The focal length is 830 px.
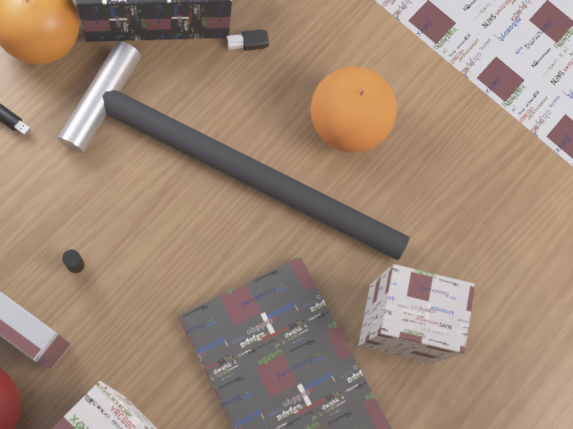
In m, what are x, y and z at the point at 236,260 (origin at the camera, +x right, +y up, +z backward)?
(-0.046, -0.043, -0.767)

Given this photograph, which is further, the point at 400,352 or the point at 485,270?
the point at 485,270

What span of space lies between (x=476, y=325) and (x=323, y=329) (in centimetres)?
14.7

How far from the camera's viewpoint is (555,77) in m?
1.657

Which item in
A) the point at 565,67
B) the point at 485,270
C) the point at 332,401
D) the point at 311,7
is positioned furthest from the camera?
the point at 565,67

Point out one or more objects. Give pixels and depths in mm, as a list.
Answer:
- cap [72, 261]: 721 mm
- hammer [213, 154]: 765 mm
- plug [249, 40]: 813 mm
- box [417, 315]: 674 mm

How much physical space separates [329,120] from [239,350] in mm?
221

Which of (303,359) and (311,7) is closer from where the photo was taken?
(303,359)

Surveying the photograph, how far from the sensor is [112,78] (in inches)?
30.43

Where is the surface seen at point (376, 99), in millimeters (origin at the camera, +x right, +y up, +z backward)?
(81, 103, -746)

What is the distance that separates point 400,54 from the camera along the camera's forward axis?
84.0 centimetres

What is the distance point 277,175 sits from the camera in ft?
2.516

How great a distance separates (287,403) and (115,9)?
384mm

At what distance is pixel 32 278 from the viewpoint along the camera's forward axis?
74.3cm

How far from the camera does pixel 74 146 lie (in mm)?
759

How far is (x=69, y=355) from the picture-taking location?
2.392 ft

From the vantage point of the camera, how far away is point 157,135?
0.770 meters

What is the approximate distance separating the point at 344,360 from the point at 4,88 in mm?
406
